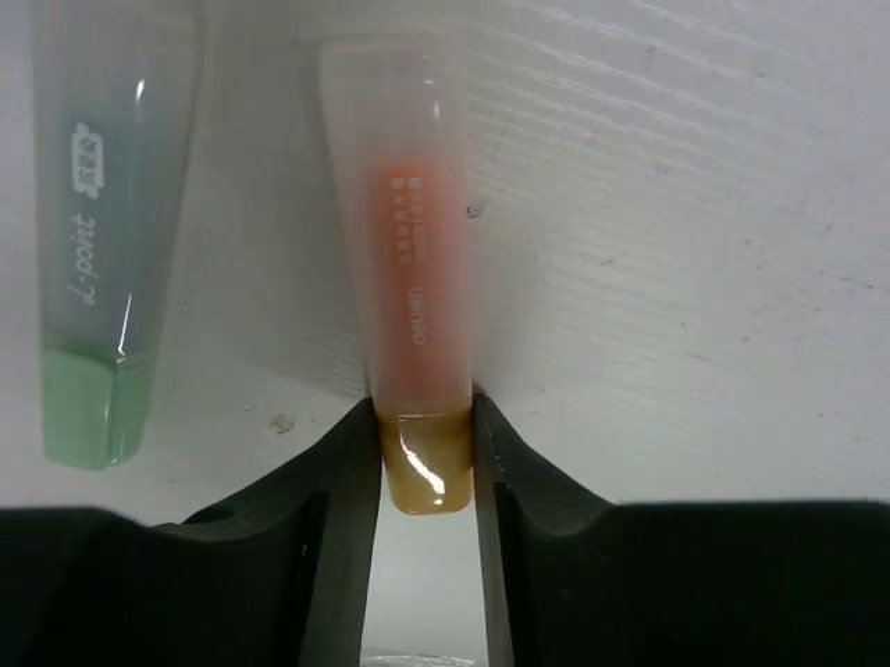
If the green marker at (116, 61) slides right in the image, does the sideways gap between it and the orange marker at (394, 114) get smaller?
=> Yes
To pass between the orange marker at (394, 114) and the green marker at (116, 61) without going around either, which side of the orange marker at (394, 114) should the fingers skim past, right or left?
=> Left
